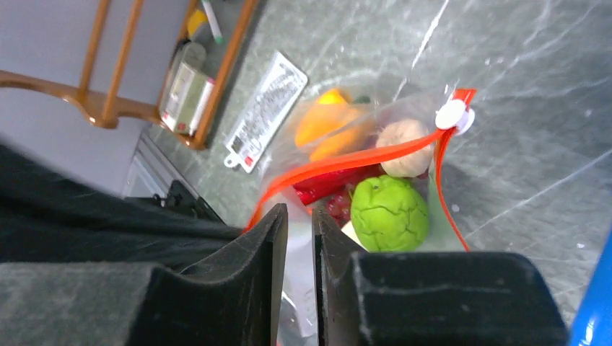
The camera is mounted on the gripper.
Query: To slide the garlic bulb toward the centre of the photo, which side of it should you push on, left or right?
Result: right
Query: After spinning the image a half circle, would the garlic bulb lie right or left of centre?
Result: left
